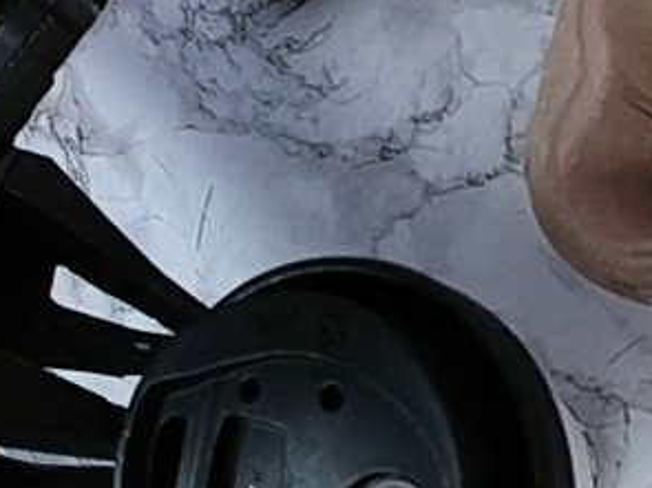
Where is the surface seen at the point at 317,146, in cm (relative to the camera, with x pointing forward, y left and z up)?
(30.8, 0.4, 3.9)

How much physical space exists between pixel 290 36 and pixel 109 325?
17.3 centimetres

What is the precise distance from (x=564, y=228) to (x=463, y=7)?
0.135 meters

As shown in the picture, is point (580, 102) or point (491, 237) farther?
point (491, 237)

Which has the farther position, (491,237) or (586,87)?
(491,237)

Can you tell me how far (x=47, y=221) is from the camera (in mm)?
182

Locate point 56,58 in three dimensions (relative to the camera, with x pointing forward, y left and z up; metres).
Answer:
(0.110, 0.042, 0.028)

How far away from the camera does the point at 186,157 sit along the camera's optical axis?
1.173ft

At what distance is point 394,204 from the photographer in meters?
0.278

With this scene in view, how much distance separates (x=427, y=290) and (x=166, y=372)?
5.2cm

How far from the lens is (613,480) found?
205mm

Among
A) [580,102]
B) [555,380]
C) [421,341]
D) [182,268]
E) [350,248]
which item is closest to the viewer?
[421,341]

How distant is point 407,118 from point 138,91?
179 millimetres

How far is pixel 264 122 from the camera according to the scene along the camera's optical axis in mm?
331

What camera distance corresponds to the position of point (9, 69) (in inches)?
4.22

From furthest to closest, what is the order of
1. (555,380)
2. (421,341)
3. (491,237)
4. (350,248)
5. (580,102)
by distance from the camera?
(350,248), (491,237), (555,380), (580,102), (421,341)

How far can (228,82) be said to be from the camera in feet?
1.158

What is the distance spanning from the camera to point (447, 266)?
0.844 ft

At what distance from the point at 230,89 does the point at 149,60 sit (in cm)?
7.6

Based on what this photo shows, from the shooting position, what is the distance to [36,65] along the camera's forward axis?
108 millimetres

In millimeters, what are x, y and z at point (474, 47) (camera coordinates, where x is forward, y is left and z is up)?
(273, -54, 73)

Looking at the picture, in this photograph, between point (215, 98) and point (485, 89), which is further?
point (215, 98)

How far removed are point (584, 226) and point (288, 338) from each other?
8.5 cm
